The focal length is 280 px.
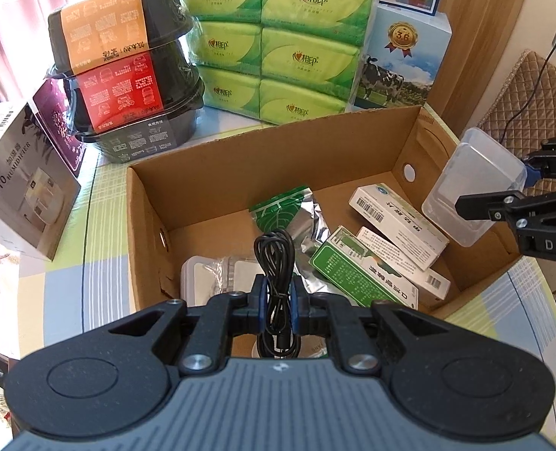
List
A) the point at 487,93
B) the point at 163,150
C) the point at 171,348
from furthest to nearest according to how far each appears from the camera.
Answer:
the point at 487,93 → the point at 163,150 → the point at 171,348

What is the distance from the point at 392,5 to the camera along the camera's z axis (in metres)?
0.309

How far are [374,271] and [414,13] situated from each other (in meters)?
0.388

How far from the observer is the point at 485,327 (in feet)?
0.935

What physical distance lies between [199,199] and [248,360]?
26.6 centimetres

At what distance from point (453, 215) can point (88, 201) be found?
18.15 inches

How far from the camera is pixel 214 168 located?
0.900ft

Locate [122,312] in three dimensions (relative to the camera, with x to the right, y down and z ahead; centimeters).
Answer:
(-18.5, 10.6, 29.1)

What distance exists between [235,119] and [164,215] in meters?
0.227

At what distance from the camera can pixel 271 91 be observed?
0.380 metres

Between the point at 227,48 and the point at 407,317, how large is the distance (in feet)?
1.320

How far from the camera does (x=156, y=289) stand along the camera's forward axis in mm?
206

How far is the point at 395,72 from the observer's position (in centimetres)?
38.4

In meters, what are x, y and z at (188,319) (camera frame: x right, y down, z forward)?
(-0.032, 0.034, 0.093)

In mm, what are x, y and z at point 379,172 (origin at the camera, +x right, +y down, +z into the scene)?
(150, -78, 392)

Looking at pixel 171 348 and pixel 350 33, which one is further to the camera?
pixel 350 33

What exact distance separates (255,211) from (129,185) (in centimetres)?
16.4

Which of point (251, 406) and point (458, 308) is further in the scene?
point (458, 308)

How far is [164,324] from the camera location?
0.078 m

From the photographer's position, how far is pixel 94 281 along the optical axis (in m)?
0.305

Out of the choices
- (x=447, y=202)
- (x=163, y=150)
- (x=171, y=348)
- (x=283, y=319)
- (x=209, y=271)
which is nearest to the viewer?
(x=171, y=348)

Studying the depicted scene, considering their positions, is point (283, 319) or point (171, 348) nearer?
point (171, 348)

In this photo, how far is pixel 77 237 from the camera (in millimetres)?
331
